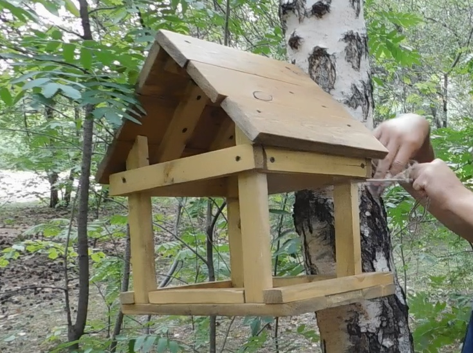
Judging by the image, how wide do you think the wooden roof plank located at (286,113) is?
82 mm
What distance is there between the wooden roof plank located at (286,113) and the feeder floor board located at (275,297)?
242 mm
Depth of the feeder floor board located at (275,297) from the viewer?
875 mm
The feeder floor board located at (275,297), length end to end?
352 mm
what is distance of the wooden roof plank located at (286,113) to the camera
955 mm
